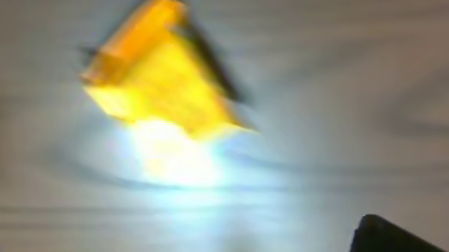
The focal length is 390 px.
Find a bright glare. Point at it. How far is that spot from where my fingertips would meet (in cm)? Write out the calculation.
Where the fingertips would meet: pixel (169, 246), depth ≈ 9.5 cm
Bright glare: pixel (169, 153), depth ≈ 20.0 cm
Forward = object depth − fingertip depth = 20.0 − 9.5 = 10.5 cm
Right of the fingertips ≈ 0.0 cm
Down from the fingertips ≈ -1.0 cm
Total distance = √(forward² + right² + down²) = √(10.5² + 0.0² + (-1.0)²) = 10.5 cm
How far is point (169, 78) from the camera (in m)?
0.189
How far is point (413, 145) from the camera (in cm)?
21.8
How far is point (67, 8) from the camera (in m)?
0.205
